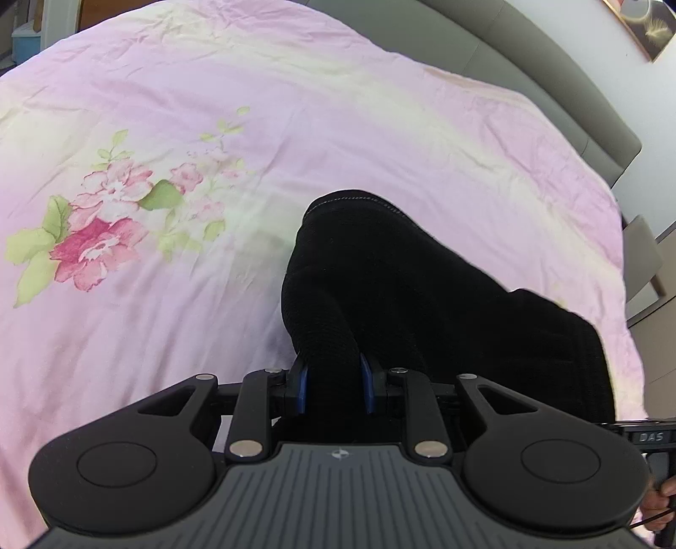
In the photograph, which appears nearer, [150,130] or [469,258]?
[150,130]

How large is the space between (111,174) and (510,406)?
0.345 metres

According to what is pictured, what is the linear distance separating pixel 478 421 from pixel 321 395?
0.071 meters

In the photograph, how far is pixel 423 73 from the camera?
76.8cm

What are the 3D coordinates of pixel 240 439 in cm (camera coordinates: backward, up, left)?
(-6.3, -3.6, 2.4)

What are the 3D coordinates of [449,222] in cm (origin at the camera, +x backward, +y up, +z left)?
(-43.6, 9.1, -15.9)

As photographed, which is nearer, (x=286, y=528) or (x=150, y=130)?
(x=286, y=528)

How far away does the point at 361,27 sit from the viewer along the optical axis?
85.8 centimetres

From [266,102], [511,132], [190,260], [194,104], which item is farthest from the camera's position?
[511,132]

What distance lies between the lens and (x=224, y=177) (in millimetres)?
293

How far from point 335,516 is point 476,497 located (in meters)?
0.027

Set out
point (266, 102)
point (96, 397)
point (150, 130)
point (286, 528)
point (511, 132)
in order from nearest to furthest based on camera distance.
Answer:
point (286, 528) → point (96, 397) → point (150, 130) → point (266, 102) → point (511, 132)

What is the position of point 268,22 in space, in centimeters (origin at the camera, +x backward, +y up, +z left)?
(-55.7, 65.5, 18.7)

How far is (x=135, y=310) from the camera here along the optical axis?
0.623 ft

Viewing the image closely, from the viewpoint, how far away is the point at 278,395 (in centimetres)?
9.5

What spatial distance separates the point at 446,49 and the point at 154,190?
1160 millimetres

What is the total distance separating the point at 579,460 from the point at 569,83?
4.988ft

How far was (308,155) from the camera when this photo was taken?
370 millimetres

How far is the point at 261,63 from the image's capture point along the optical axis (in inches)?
18.08

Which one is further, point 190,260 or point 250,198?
point 250,198

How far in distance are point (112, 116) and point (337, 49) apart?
591mm

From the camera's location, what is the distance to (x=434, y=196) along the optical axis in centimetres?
45.4

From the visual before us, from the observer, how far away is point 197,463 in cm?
5.2
